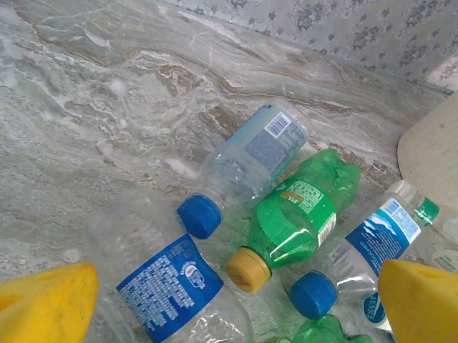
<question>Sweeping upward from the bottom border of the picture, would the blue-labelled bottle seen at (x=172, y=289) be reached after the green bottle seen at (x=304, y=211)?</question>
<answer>no</answer>
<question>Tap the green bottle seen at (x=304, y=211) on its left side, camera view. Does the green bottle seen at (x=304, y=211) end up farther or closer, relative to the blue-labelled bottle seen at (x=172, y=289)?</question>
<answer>farther</answer>
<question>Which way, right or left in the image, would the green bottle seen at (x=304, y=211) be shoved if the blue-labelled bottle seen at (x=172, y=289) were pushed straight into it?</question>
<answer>right</answer>
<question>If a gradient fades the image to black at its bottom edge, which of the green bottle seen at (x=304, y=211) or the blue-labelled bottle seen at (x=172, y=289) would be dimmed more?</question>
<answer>the blue-labelled bottle</answer>
